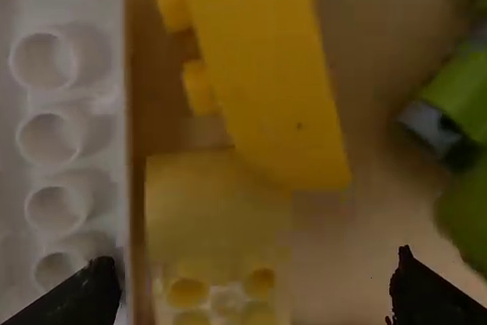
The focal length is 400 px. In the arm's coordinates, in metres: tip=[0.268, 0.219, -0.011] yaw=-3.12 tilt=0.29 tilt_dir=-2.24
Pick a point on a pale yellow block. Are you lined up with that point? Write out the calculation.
Pale yellow block: at (217, 216)
Where the gripper would land: (253, 280)
Gap right in the image ≈ -0.009 m
Gap up in the image ≈ 0.018 m
Image right, in the arm's axes = (cos(yaw), sin(yaw)) = (cos(-3.12), sin(-3.12)) = (-1.000, -0.022)
Image up, in the arm's axes = (-sin(yaw), cos(yaw)) = (0.022, -1.000)
Move = gap right × image right + gap up × image up = -0.009 × (-1.000, -0.022) + 0.018 × (0.022, -1.000) = (0.009, -0.018) m
Goal = tip + move = (0.268, 0.219) + (0.009, -0.018) = (0.277, 0.201) m
Length of the move = √(0.009² + (-0.018)²) = 0.02012 m
Lined up (within 0.02 m)? 0.02012 ≥ 0.02, so no
